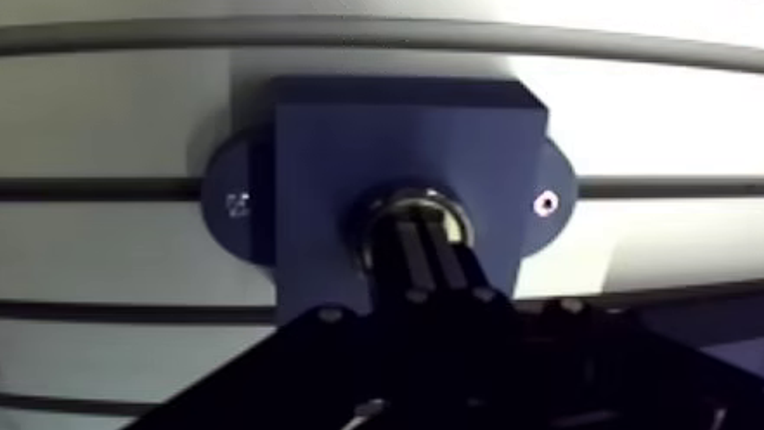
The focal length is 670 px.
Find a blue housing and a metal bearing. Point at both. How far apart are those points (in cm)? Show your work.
Blue housing: pixel (333, 139), depth ≈ 17.4 cm
Metal bearing: pixel (388, 205), depth ≈ 17.7 cm
Gap across the image ≈ 2.3 cm
Depth gap = 17.7 - 17.4 = 0.3 cm
Distance = sqrt(gap across the image^2 + depth gap^2) = sqrt(2.3^2 + 0.3^2) = 2.3 cm
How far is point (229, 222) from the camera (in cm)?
20.1
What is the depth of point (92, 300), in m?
0.23
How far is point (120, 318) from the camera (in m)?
0.23
